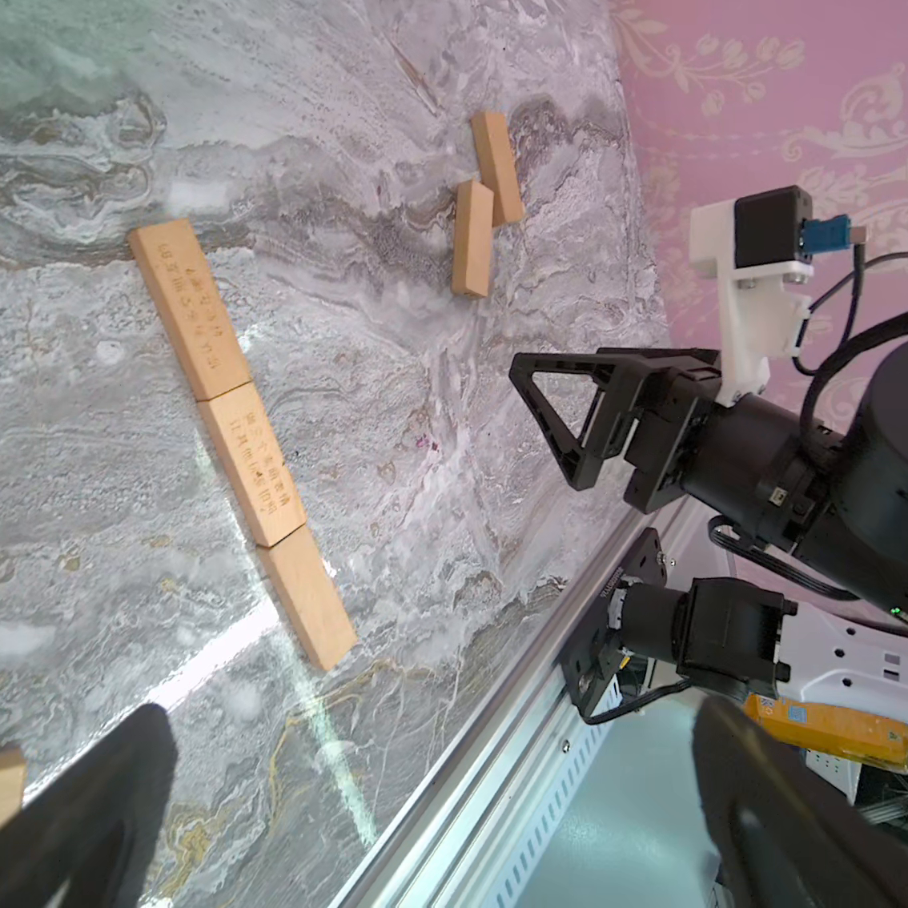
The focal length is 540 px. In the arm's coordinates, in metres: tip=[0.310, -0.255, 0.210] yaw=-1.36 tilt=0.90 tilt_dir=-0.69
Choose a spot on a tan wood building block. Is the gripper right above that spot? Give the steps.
Tan wood building block: at (293, 562)
Going straight down, the gripper lands at: (118, 556)
Gap right in the image ≈ 0.077 m
Gap up in the image ≈ -0.011 m
Image right, in the arm's axes = (cos(yaw), sin(yaw)) = (cos(-1.36), sin(-1.36)) = (0.209, -0.978)
Image up, in the arm's axes = (-sin(yaw), cos(yaw)) = (0.978, 0.209)
Move = gap right × image right + gap up × image up = 0.077 × (0.209, -0.978) + (-0.011) × (0.978, 0.209) = (0.005, -0.078) m
Target = tip + move = (0.310, -0.255) + (0.005, -0.078) = (0.315, -0.333) m
Length of the move = √(0.005² + (-0.078)²) = 0.078 m
Lined up (within 0.02 m)? 0.078 ≥ 0.02, so no
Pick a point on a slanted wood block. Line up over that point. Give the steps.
Slanted wood block: at (491, 132)
Going straight down, the gripper lands at: (118, 556)
Gap right in the image ≈ 0.236 m
Gap up in the image ≈ 0.260 m
Image right, in the arm's axes = (cos(yaw), sin(yaw)) = (cos(-1.36), sin(-1.36)) = (0.209, -0.978)
Image up, in the arm's axes = (-sin(yaw), cos(yaw)) = (0.978, 0.209)
Move = gap right × image right + gap up × image up = 0.236 × (0.209, -0.978) + 0.260 × (0.978, 0.209) = (0.304, -0.176) m
Target = tip + move = (0.310, -0.255) + (0.304, -0.176) = (0.614, -0.431) m
Length of the move = √(0.304² + (-0.176)²) = 0.351 m
Lined up before the move (within 0.02 m)? 0.351 ≥ 0.02, so no
